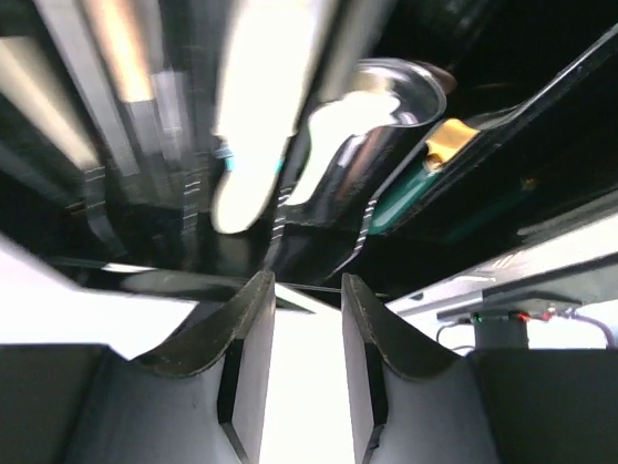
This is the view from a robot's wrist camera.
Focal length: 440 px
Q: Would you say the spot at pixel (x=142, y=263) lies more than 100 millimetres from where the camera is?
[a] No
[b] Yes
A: b
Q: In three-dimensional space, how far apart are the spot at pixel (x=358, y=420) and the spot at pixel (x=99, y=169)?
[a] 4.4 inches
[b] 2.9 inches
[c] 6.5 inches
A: c
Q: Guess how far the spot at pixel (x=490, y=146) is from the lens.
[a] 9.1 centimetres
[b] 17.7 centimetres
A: b
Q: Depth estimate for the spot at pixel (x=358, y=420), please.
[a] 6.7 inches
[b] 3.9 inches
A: b
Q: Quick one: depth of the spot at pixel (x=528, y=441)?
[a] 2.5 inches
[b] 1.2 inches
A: b
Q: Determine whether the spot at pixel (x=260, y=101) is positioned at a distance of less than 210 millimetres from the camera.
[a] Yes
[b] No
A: a
